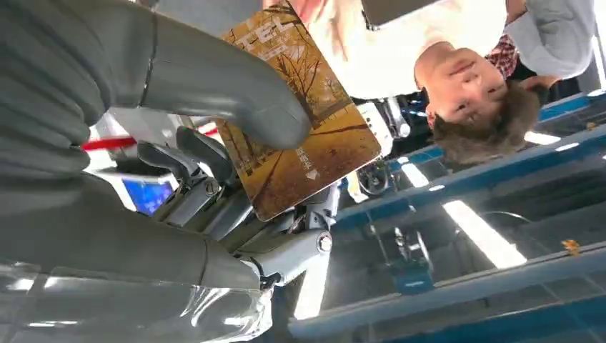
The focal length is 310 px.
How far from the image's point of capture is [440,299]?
2211 millimetres

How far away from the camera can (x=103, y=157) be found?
1.300 m

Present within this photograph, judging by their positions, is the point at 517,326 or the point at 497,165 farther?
the point at 497,165

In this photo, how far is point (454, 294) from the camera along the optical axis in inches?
85.85

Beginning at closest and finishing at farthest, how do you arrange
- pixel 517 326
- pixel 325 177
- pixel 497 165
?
1. pixel 325 177
2. pixel 517 326
3. pixel 497 165

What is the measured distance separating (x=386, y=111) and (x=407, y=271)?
1.126 m

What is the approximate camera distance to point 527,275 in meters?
2.065

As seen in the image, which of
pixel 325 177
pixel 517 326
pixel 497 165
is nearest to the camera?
pixel 325 177

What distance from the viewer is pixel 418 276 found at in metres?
2.108

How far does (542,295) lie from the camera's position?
6.547ft

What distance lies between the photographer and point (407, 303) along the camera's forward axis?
2.280 metres

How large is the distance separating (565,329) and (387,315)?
3.529 ft

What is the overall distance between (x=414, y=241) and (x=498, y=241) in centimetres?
88.5

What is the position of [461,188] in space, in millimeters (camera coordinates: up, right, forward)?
(-182, 2001, 3906)

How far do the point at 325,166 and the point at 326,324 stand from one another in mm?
2718

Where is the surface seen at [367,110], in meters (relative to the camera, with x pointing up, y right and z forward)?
(0.407, 0.410, 1.981)

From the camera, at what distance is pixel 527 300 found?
6.581 feet

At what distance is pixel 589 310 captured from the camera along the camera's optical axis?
5.870ft

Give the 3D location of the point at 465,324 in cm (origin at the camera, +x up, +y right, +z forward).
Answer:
(-100.2, 108.0, 204.2)

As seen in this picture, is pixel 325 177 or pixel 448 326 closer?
pixel 325 177

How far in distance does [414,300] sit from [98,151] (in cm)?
218.8

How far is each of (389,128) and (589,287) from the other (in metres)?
1.585
